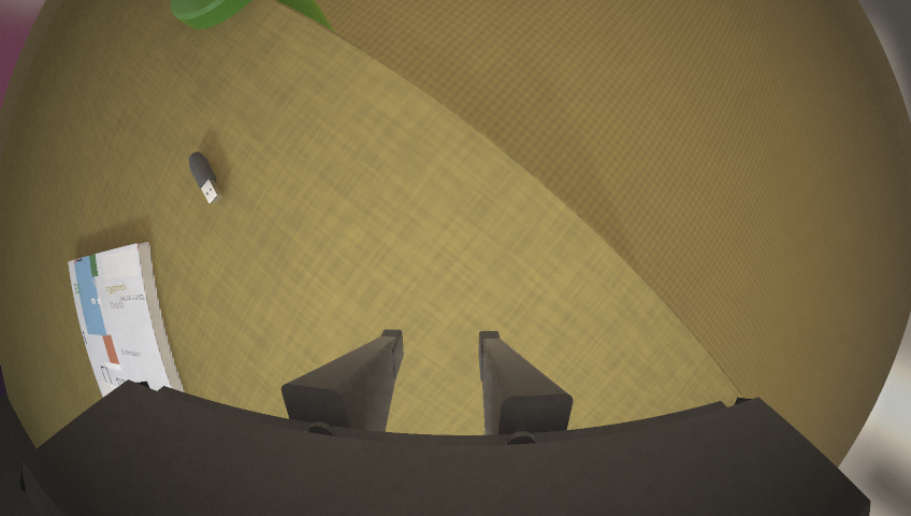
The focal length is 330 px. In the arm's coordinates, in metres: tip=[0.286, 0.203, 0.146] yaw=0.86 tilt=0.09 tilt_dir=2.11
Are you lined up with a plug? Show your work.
Plug: at (204, 176)
Where the gripper would land: (443, 302)
Error right in the picture ≈ -0.139 m
Error up in the picture ≈ 0.071 m
Picture right, in the arm's axes = (cos(yaw), sin(yaw)) = (cos(0.86), sin(0.86)) = (0.652, 0.758)
Picture up, in the arm's axes = (-sin(yaw), cos(yaw)) = (-0.758, 0.652)
Move = error right * picture right + error up * picture up = -0.139 * (0.652, 0.758) + 0.071 * (-0.758, 0.652) = (-0.144, -0.059) m
Target = tip + move = (0.286, 0.203) + (-0.144, -0.059) = (0.142, 0.144) m
Distance to move = sqrt((-0.144)^2 + (-0.059)^2) = 0.156 m
Lined up (within 0.02 m)? 0.156 >= 0.02, so no
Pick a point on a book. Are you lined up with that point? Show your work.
Book: at (123, 318)
Where the gripper would land: (443, 302)
Error right in the picture ≈ -0.248 m
Error up in the picture ≈ -0.023 m
Picture right, in the arm's axes = (cos(yaw), sin(yaw)) = (cos(0.86), sin(0.86)) = (0.652, 0.758)
Picture up, in the arm's axes = (-sin(yaw), cos(yaw)) = (-0.758, 0.652)
Move = error right * picture right + error up * picture up = -0.248 * (0.652, 0.758) + (-0.023) * (-0.758, 0.652) = (-0.144, -0.203) m
Target = tip + move = (0.286, 0.203) + (-0.144, -0.203) = (0.142, 0.000) m
Distance to move = sqrt((-0.144)^2 + (-0.203)^2) = 0.249 m
Lined up (within 0.02 m)? 0.249 >= 0.02, so no
